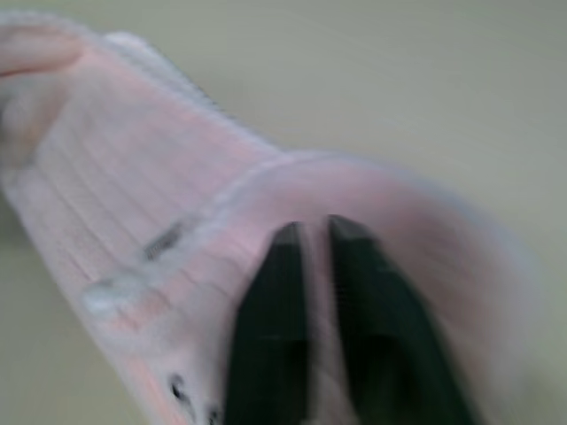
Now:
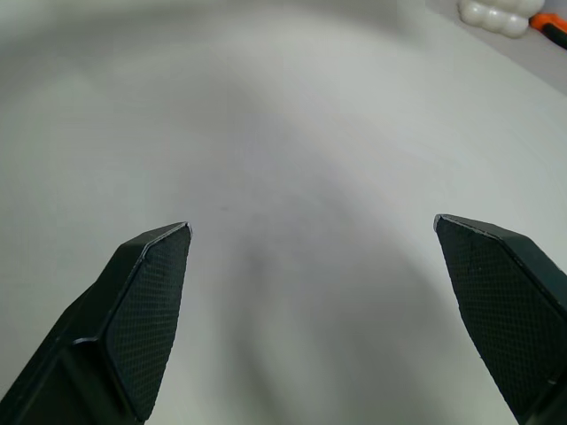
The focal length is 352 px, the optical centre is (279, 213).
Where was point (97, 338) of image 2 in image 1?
on the gripper
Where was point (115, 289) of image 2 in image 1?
on the gripper
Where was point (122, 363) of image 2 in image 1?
on the gripper
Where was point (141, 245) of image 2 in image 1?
on the gripper
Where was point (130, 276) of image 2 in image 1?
on the gripper
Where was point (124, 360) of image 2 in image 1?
on the gripper
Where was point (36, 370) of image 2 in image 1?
on the gripper
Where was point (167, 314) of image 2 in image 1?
on the gripper
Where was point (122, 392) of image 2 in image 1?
on the gripper
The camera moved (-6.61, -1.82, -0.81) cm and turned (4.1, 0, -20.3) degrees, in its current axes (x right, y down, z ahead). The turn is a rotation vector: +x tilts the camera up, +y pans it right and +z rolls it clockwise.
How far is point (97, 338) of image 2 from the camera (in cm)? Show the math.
Match in image 1: it moves with the camera, so can't triangulate
Estimated depth ~ 5.5 cm
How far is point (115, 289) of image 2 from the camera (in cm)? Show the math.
Match in image 1: it moves with the camera, so can't triangulate
Estimated depth ~ 6.3 cm
